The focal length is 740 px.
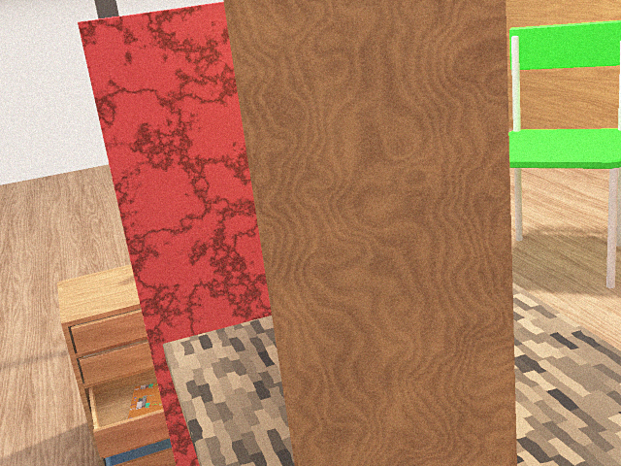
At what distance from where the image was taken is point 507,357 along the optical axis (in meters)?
0.63

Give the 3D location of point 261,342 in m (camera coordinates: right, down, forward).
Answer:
(-0.066, 0.148, 1.002)

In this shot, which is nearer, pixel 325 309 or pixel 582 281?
pixel 325 309

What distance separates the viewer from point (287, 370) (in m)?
0.64

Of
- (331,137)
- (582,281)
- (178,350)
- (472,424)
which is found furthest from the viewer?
(582,281)

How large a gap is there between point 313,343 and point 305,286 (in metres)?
0.05

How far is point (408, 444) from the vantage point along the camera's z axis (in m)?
0.67

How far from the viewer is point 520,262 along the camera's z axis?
2.84 m

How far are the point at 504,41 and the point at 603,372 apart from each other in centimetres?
46.4

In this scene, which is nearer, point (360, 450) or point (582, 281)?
point (360, 450)

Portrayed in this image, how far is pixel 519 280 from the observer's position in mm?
2705

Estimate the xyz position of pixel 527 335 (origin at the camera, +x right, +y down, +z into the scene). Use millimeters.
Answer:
(274, 129, 936)

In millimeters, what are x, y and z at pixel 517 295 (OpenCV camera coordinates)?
(291, 88, 1040)

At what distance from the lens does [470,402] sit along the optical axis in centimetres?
64.9

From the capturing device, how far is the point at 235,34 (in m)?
0.54

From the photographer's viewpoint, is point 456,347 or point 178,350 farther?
point 178,350

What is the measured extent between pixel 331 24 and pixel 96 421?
4.660 feet

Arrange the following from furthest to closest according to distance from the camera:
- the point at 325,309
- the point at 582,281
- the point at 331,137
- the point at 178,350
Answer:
the point at 582,281 → the point at 178,350 → the point at 325,309 → the point at 331,137

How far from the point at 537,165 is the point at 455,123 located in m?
2.06

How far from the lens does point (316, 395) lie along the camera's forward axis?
648mm

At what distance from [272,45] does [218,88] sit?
0.72 meters

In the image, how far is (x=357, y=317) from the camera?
62.0cm

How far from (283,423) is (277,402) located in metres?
0.04
